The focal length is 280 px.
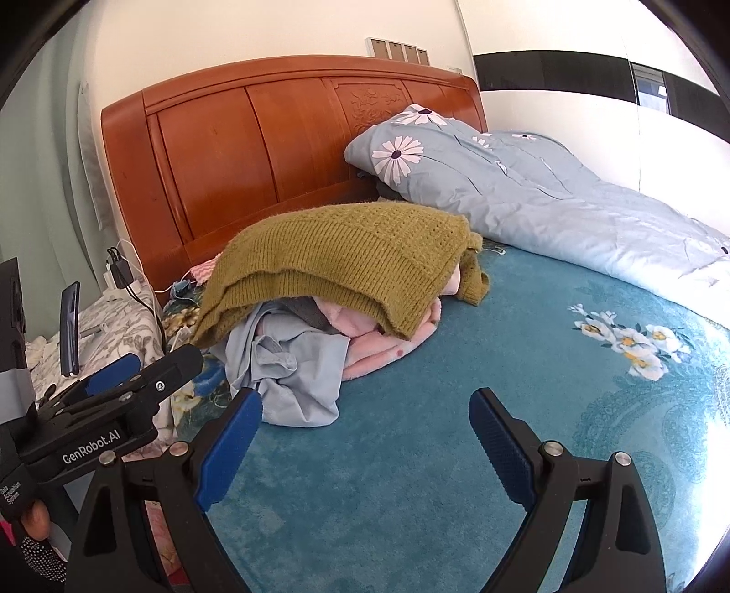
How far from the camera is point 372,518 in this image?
184 mm

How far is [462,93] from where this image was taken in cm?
107.8

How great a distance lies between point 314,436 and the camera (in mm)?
261

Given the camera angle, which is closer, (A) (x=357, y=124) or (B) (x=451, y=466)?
(B) (x=451, y=466)

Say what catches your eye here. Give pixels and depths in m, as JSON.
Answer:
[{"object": "crumpled light blue shirt", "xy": [292, 365], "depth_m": 0.285}, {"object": "pink fleece garment", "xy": [388, 341], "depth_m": 0.313}, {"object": "light blue daisy quilt", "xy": [548, 196], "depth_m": 0.603}, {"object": "wooden headboard", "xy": [274, 150], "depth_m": 0.667}]

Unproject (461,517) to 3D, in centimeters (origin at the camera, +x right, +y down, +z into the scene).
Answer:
(7.8, 16.2, 16.9)

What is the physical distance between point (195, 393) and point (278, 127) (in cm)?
71.9

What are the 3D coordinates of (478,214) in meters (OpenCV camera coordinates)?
(0.262, -0.225, 0.571)

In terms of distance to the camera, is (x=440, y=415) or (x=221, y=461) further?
(x=440, y=415)

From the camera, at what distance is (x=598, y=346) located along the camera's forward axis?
0.892 ft

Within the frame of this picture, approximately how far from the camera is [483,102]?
1.362m

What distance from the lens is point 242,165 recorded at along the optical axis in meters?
0.630

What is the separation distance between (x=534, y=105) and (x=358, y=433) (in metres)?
1.953

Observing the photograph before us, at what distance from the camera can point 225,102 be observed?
53.3cm

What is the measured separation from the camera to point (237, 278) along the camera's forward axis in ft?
0.960

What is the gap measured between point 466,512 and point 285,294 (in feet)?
0.892

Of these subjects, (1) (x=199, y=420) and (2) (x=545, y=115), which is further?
(2) (x=545, y=115)

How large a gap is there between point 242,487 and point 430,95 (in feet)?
4.679
